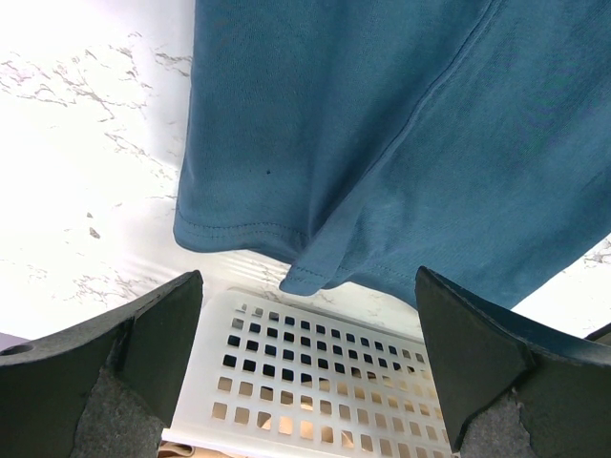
Input: State whether the perforated white basket at column 284, row 381 appears to the right or left of the fingertips in the image.
[A] left [B] right
Output: [A] left
Input: For the gripper to line itself up with the blue cloth at column 374, row 140, does it need to move left or right?
[A] left [B] right
Output: [B] right
Input: Considering only the image's vertical axis, to reach the perforated white basket at column 284, row 381, which way does the blue cloth at column 374, row 140 need to move?
[A] up [B] down
Output: [B] down
